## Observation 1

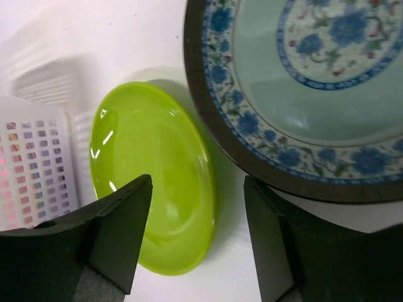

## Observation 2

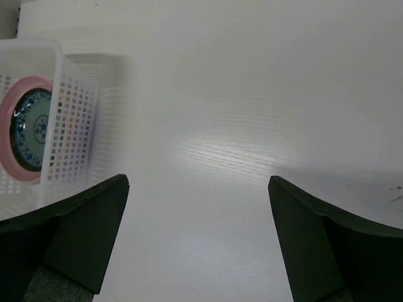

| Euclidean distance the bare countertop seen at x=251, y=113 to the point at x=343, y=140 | 5 inches |
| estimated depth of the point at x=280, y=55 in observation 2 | 12 inches |
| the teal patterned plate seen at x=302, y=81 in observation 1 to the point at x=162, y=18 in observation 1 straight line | 4 inches |
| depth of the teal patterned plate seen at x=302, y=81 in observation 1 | 5 inches |
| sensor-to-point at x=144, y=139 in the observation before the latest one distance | 8 inches |
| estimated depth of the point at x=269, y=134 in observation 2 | 12 inches |
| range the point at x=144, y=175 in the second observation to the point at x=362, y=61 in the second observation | 13 inches |
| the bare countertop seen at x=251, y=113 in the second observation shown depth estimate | 13 inches |
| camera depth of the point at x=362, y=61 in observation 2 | 11 inches |
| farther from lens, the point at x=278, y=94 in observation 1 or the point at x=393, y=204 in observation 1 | The point at x=278, y=94 in observation 1 |
